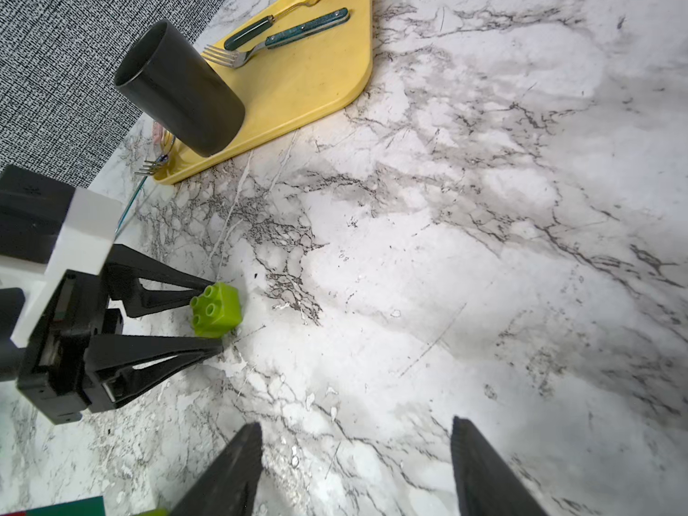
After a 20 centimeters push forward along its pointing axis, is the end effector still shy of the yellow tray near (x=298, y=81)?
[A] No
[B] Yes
[B] Yes
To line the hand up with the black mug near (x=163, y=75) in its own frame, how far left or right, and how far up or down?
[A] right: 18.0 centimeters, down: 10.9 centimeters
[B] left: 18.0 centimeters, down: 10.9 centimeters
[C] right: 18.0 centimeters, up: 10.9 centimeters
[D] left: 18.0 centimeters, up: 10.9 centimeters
[D] left: 18.0 centimeters, up: 10.9 centimeters
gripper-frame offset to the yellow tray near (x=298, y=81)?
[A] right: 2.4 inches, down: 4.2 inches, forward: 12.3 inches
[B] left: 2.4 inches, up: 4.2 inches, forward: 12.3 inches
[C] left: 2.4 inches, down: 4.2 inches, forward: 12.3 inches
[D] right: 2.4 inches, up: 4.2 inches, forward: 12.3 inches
[B] left: 2.4 inches, up: 4.2 inches, forward: 12.3 inches
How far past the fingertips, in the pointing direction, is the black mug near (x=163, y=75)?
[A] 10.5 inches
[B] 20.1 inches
[A] 10.5 inches
